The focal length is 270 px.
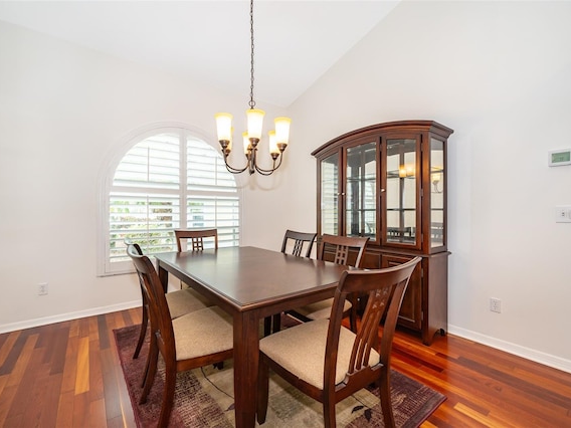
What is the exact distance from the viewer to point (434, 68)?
2735 millimetres

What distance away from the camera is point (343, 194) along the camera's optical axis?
311 centimetres

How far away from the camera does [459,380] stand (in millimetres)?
1909

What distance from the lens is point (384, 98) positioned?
314cm

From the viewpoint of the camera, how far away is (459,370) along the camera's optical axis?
6.65ft

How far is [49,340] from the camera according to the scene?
7.63 feet

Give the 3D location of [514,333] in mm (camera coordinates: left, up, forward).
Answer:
(-1852, -969, 2302)

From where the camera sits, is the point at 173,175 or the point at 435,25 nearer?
the point at 435,25

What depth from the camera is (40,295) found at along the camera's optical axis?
8.61ft

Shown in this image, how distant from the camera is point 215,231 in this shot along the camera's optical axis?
2971 mm

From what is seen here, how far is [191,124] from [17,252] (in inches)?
88.8

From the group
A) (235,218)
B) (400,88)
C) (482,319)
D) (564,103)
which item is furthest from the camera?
(235,218)

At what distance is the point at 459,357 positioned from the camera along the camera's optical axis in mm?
2213

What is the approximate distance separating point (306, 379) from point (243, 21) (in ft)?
10.5

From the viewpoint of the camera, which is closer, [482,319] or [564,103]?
[564,103]

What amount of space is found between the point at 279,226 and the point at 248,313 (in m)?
3.20

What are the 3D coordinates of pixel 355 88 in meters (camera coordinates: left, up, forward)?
(-0.86, 1.56, 3.43)

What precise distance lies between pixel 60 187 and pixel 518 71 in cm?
427

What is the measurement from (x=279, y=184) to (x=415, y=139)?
2.27m

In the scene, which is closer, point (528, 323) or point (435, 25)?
point (528, 323)

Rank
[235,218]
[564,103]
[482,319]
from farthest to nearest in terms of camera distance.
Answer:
[235,218] > [482,319] > [564,103]

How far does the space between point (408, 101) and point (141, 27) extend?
285 centimetres

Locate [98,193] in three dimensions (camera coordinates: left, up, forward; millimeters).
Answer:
(2042, 224, 2882)
